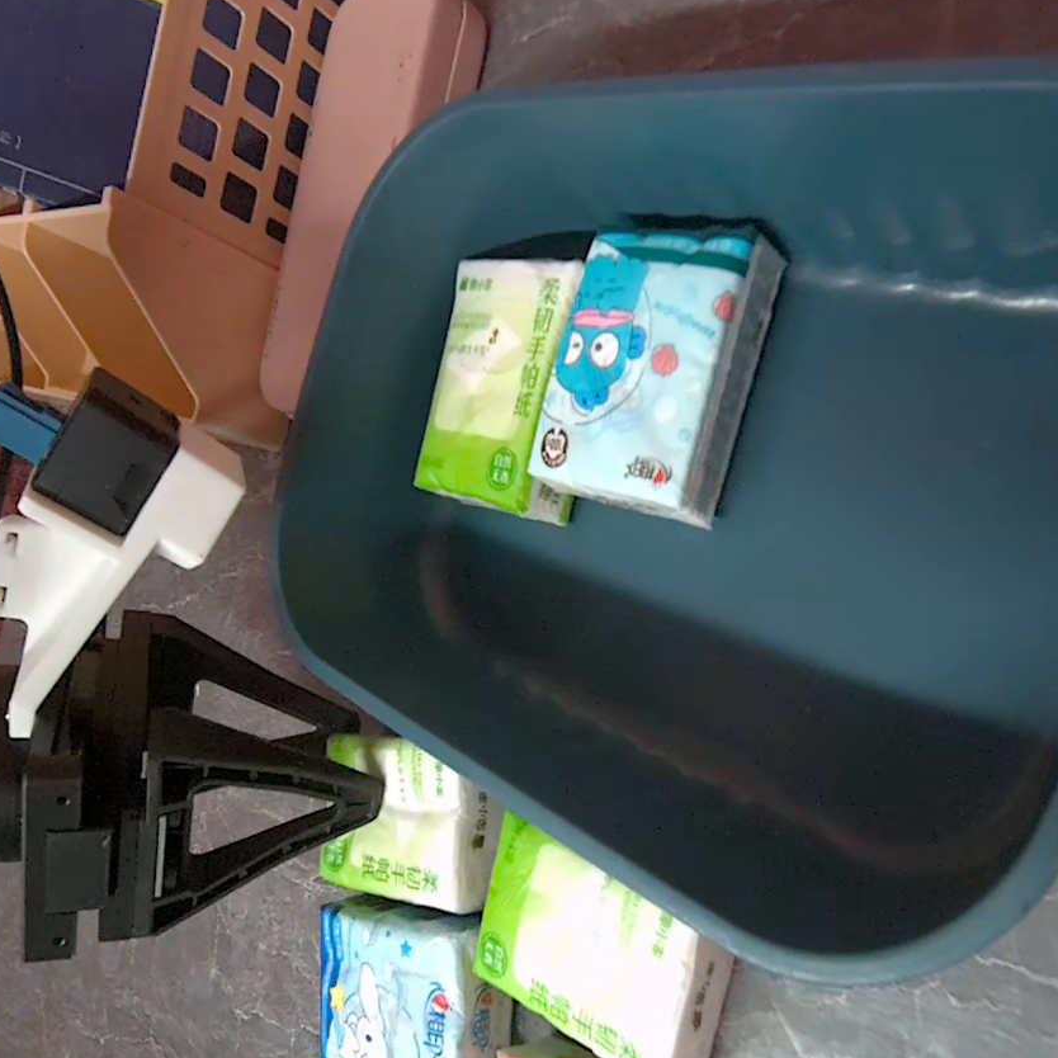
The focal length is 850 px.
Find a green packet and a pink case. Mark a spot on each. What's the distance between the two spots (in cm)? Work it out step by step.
Green packet: at (511, 296), depth ≈ 26.9 cm
Pink case: at (410, 36), depth ≈ 32.2 cm
Gap across the image ≈ 12.0 cm
Depth gap = 32.2 − 26.9 = 5.3 cm
Total distance = √(gap across the image² + depth gap²) = √(12.0² + 5.3²) = 13.1 cm
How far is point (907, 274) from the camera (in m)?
0.218
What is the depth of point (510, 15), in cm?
33.4
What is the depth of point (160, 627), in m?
0.293
